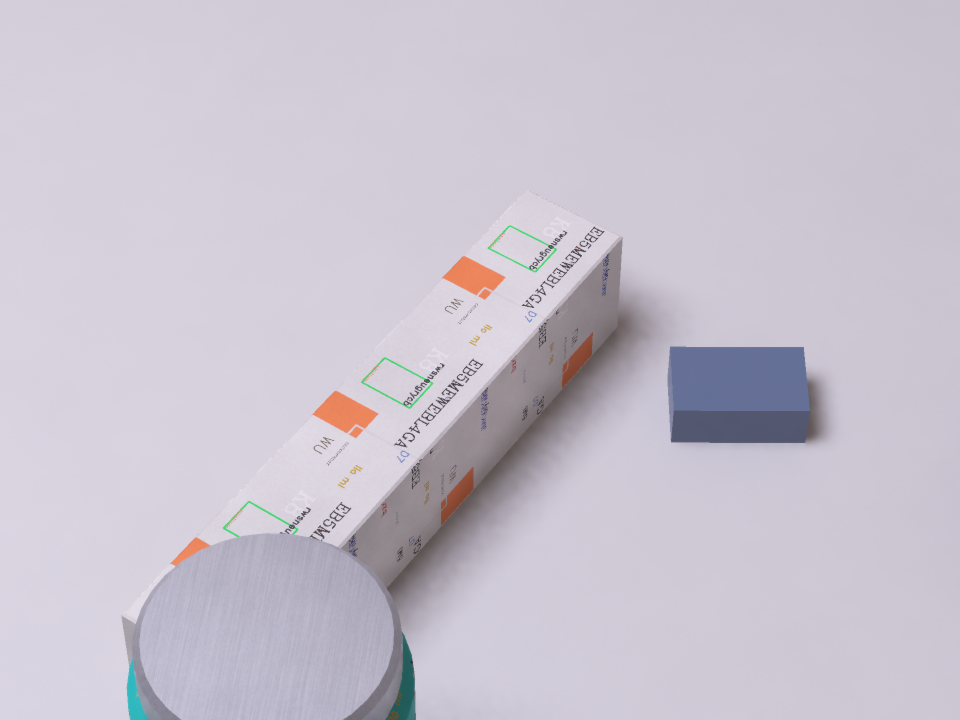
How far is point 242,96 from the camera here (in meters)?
0.99

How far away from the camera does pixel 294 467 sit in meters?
0.83

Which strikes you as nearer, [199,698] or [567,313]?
[199,698]

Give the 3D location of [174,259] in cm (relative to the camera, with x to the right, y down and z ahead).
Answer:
(-10.2, -3.3, 94.0)

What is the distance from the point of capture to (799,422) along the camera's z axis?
2.895 ft

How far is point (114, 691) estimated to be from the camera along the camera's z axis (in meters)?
0.83

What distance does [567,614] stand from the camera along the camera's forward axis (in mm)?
846

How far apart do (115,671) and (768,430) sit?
0.710ft

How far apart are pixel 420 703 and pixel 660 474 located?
11.3 cm

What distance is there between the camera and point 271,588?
715mm

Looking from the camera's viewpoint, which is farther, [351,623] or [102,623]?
[102,623]

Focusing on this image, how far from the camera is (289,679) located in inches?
27.45

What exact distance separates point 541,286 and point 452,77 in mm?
149

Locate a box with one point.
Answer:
(436, 396)

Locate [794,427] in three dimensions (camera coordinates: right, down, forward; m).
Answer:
(0.099, 0.021, 0.884)

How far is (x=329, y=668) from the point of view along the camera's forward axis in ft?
2.29

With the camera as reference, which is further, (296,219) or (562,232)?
(296,219)

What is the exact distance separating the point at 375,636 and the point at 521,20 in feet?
1.21
